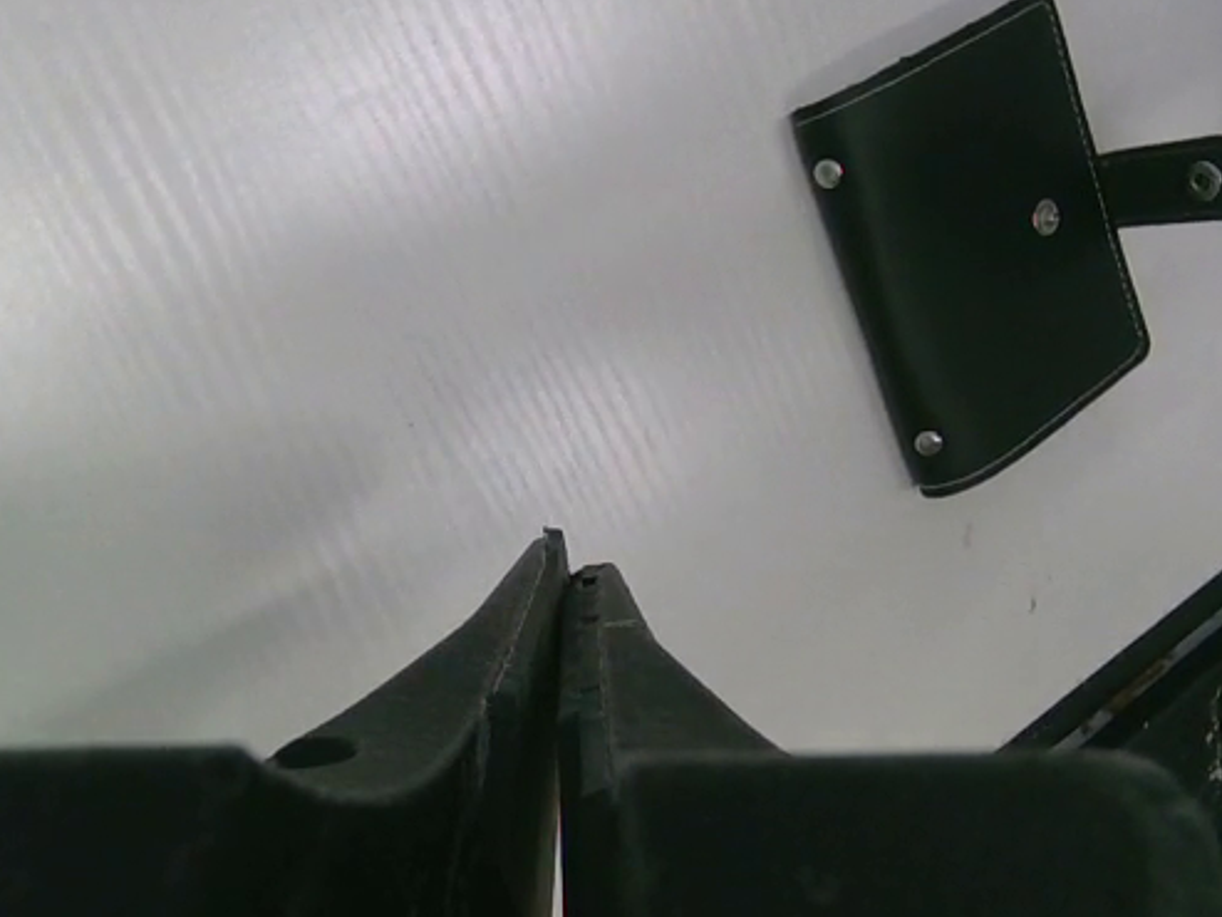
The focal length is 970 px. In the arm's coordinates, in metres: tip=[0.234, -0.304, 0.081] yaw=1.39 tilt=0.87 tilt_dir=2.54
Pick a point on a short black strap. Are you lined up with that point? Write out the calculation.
Short black strap: at (1205, 177)
Going straight down, the gripper lands at: (448, 522)
Offset right in the picture ≈ 0.183 m
Offset up in the picture ≈ 0.079 m
Picture right, in the arm's axes = (cos(yaw), sin(yaw)) = (cos(1.39), sin(1.39)) = (0.180, 0.984)
Picture up, in the arm's axes = (-sin(yaw), cos(yaw)) = (-0.984, 0.180)
Move = offset right * picture right + offset up * picture up = 0.183 * (0.180, 0.984) + 0.079 * (-0.984, 0.180) = (-0.045, 0.194) m
New position = tip + move = (0.234, -0.304) + (-0.045, 0.194) = (0.189, -0.110) m
Length of the move = sqrt((-0.045)^2 + 0.194^2) = 0.199 m
Lined up (within 0.02 m)? 0.199 >= 0.02, so no
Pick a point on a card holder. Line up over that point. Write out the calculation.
Card holder: at (975, 209)
Going straight down, the gripper lands at: (448, 522)
Offset right in the picture ≈ 0.129 m
Offset up in the picture ≈ 0.071 m
Picture right, in the arm's axes = (cos(yaw), sin(yaw)) = (cos(1.39), sin(1.39)) = (0.180, 0.984)
Picture up, in the arm's axes = (-sin(yaw), cos(yaw)) = (-0.984, 0.180)
Move = offset right * picture right + offset up * picture up = 0.129 * (0.180, 0.984) + 0.071 * (-0.984, 0.180) = (-0.047, 0.140) m
New position = tip + move = (0.234, -0.304) + (-0.047, 0.140) = (0.187, -0.164) m
Length of the move = sqrt((-0.047)^2 + 0.140^2) = 0.148 m
Lined up before moving (within 0.02 m)? 0.148 >= 0.02, so no
